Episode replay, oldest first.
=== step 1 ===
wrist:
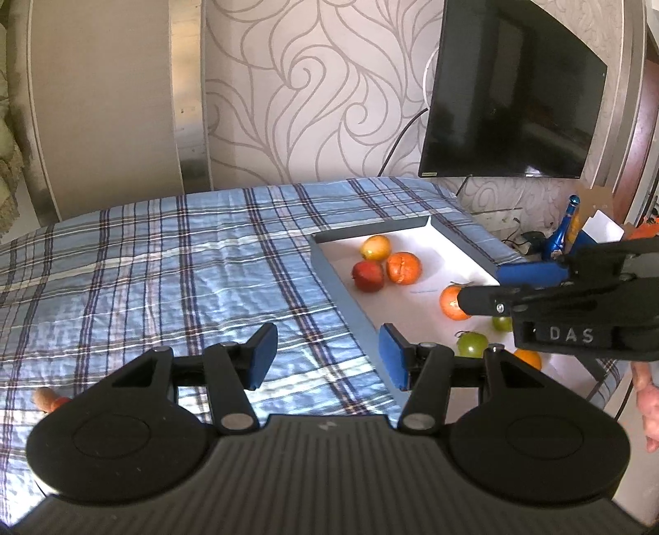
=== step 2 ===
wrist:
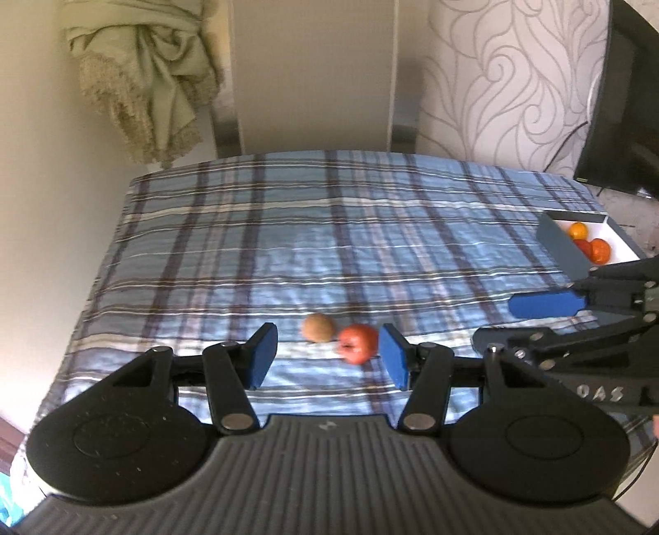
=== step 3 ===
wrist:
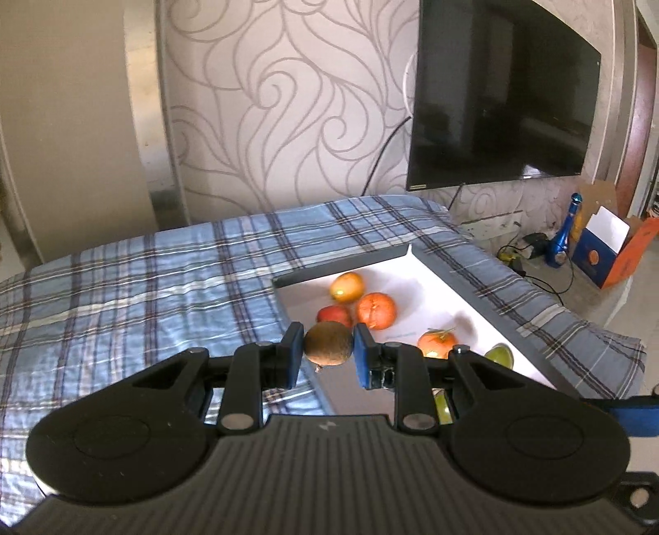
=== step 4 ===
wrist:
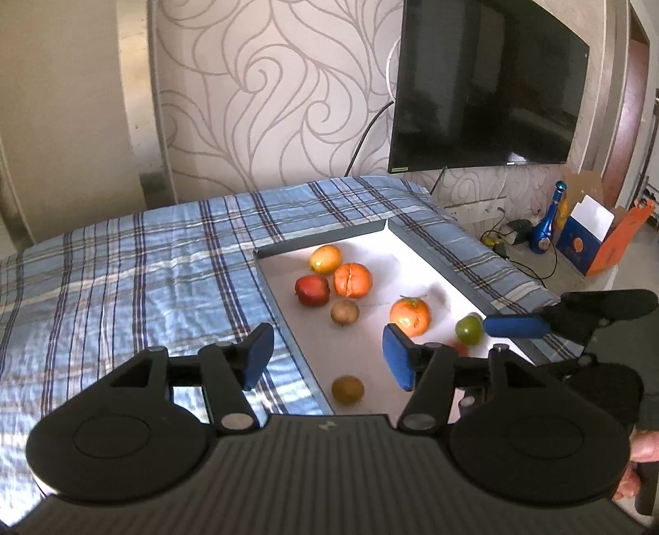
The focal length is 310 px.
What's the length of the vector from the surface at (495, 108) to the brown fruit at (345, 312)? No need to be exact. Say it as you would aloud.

twenty-eight inches

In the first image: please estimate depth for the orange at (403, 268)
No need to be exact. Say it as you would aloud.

twelve inches

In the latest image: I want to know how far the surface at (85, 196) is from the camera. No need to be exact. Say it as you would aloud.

seventeen inches

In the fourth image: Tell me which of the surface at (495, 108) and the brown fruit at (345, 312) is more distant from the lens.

the surface at (495, 108)

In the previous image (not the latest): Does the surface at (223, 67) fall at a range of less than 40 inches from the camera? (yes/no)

yes

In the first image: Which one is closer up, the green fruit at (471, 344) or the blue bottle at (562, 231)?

the green fruit

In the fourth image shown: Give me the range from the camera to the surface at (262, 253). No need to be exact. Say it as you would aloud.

thirteen inches

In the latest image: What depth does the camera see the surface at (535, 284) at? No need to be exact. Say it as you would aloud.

fourteen inches

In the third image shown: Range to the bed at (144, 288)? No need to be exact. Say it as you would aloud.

thirteen inches

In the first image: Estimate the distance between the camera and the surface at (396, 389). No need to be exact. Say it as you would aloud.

eight inches

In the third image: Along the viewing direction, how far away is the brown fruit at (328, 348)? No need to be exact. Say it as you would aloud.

five inches

